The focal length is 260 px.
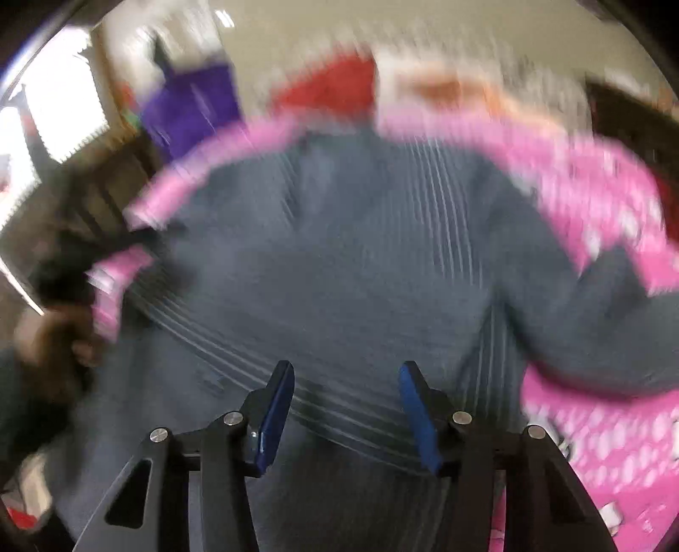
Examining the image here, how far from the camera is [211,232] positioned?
0.289 m

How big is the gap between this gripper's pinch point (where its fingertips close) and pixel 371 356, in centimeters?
4.4

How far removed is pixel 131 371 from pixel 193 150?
2.124 feet

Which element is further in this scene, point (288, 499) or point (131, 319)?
point (131, 319)

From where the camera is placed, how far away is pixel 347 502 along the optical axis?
11.6 centimetres

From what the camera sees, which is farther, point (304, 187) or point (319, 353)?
point (304, 187)

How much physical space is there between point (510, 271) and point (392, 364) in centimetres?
11.6

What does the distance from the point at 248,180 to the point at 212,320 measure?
218 mm

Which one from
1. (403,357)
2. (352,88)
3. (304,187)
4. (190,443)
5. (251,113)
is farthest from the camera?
(251,113)

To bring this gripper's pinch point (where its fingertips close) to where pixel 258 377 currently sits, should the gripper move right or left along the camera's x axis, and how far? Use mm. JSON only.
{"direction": "left", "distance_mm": 60}

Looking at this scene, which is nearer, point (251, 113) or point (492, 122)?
point (492, 122)

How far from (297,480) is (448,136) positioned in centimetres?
43.0

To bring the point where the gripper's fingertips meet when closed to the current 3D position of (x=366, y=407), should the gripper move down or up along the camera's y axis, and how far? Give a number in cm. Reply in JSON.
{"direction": "down", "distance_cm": 2.8}

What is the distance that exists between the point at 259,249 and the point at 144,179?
2.473 m

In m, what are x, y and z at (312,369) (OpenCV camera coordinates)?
(-0.019, 0.046, 0.170)

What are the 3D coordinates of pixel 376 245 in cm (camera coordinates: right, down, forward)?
(3.0, -4.8, 22.7)

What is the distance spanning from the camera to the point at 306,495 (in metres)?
0.120

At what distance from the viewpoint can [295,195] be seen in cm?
28.2

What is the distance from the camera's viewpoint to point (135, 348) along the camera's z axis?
0.210m

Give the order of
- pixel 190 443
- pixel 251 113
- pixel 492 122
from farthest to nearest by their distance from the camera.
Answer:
pixel 251 113, pixel 492 122, pixel 190 443

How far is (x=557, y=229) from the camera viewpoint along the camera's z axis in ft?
0.637

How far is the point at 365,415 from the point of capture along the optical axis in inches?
5.75

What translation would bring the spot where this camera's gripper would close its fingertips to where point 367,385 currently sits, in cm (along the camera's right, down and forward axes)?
(1.5, 1.6, 2.8)

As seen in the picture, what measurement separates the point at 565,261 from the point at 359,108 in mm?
763

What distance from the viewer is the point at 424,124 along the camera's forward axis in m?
0.371

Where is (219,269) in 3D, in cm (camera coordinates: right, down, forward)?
(-12.9, -3.3, 25.5)

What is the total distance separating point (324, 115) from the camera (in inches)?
26.87
